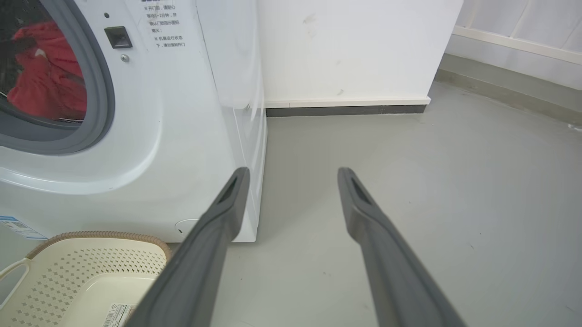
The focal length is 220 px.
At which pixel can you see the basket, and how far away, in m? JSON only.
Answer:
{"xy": [82, 273], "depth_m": 0.483}

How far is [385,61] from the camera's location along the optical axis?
2.701ft

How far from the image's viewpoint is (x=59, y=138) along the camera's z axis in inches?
13.85

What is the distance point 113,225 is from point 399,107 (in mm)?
1038

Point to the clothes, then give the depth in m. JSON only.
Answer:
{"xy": [45, 77], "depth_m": 0.354}

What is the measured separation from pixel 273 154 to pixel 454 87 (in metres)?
1.02

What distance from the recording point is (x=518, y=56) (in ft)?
3.65

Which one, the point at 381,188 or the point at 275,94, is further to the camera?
the point at 275,94

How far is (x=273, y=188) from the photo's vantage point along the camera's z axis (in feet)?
2.30

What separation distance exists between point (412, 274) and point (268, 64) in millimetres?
868

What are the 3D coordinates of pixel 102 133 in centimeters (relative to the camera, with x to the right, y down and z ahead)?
(-28.6, -3.9, 33.8)

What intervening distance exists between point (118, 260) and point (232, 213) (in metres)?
0.57

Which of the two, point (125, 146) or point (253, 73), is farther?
point (253, 73)

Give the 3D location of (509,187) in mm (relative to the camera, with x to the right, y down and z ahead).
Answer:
(690, 88, 676)

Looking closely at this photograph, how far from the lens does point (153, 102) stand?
295mm

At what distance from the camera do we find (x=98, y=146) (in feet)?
1.16

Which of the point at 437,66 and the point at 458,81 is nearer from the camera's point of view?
the point at 437,66

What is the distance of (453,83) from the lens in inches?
45.14

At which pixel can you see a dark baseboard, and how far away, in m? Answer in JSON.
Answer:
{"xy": [346, 110], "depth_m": 0.959}

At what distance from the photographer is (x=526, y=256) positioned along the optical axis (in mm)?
521
